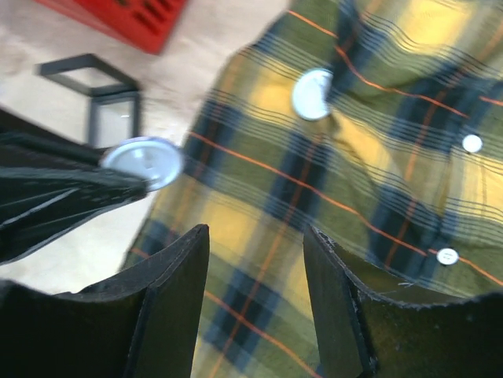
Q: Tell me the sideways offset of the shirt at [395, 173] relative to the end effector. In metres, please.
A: right 0.104
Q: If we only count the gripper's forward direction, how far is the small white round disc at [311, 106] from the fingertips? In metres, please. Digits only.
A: 0.142
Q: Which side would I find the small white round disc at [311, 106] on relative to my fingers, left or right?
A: right
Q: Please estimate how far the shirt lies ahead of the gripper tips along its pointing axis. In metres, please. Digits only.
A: 0.076
